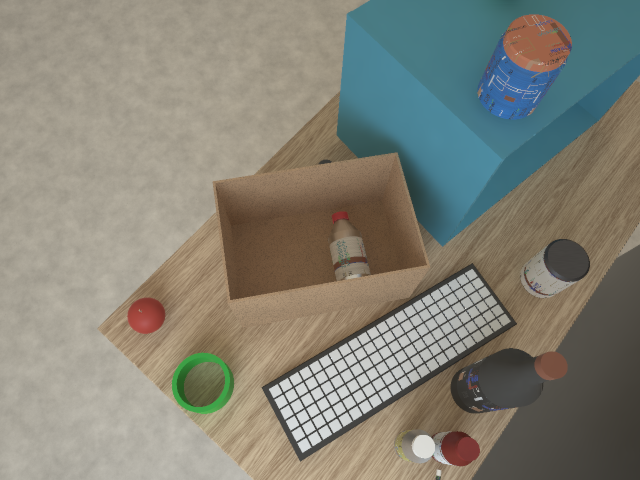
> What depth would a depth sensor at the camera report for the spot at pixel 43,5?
roughly 213.9 centimetres
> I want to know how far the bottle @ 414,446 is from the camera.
roughly 68.9 centimetres
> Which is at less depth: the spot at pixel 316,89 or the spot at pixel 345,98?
the spot at pixel 345,98
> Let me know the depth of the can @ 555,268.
roughly 80.6 centimetres
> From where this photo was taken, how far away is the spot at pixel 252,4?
roughly 216.2 centimetres
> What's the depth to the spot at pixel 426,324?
roughly 86.2 centimetres
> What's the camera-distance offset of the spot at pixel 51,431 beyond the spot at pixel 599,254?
roughly 57.9 centimetres
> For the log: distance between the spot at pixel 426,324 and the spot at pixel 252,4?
roughly 180.8 centimetres
